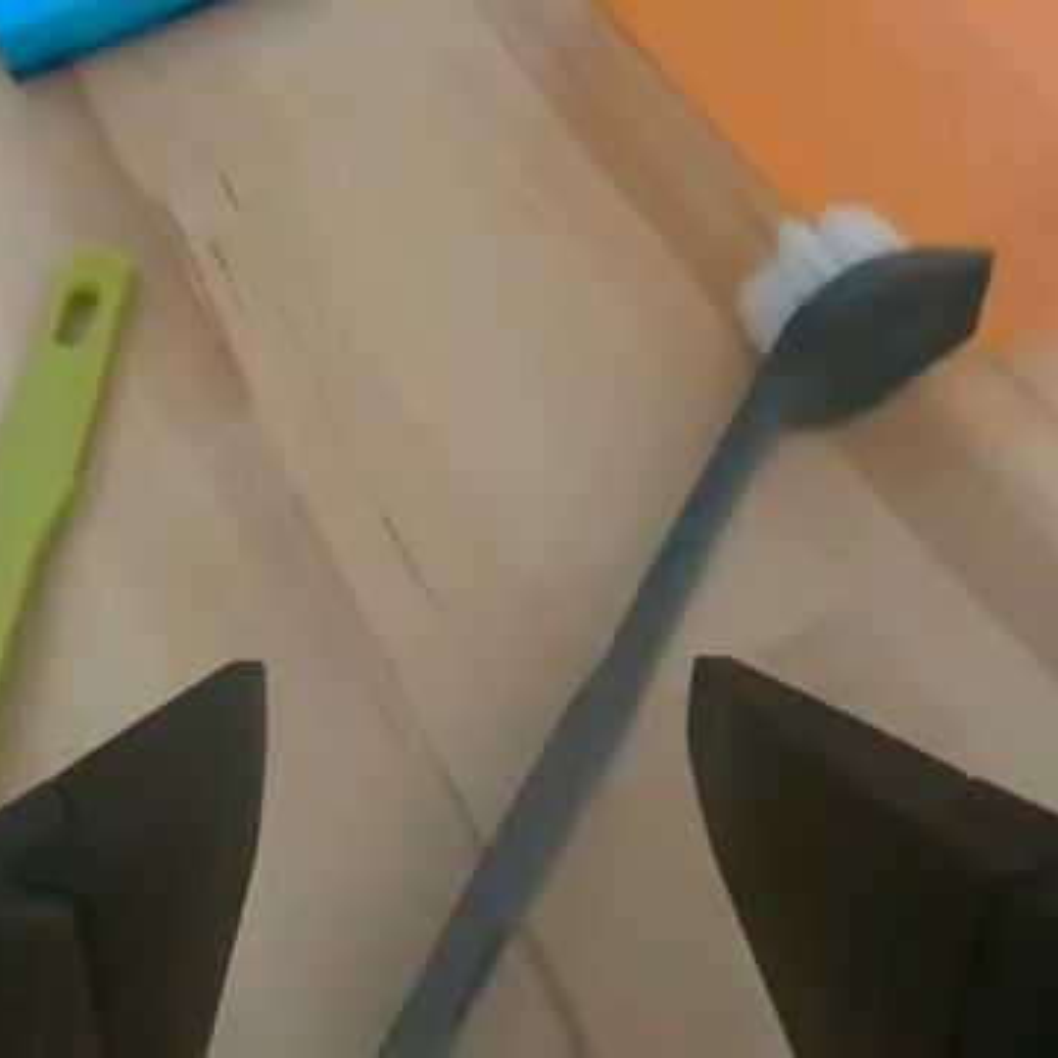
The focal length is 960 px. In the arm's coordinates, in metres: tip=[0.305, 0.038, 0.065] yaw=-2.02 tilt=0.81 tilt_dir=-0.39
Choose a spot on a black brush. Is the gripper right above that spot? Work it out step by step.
Black brush: at (697, 559)
Spot straight below the gripper: (475, 815)
Error right in the picture ~ 0.049 m
Error up in the picture ~ 0.051 m
Picture right, in the arm's axes = (cos(yaw), sin(yaw)) = (cos(-2.02), sin(-2.02)) = (-0.434, -0.901)
Picture up, in the arm's axes = (-sin(yaw), cos(yaw)) = (0.901, -0.434)
Move = error right * picture right + error up * picture up = 0.049 * (-0.434, -0.901) + 0.051 * (0.901, -0.434) = (0.025, -0.066) m
Target = tip + move = (0.305, 0.038) + (0.025, -0.066) = (0.330, -0.028) m
Distance to move = sqrt(0.025**2 + (-0.066)**2) = 0.071 m
Lined up (within 0.02 m)? 0.071 >= 0.02, so no
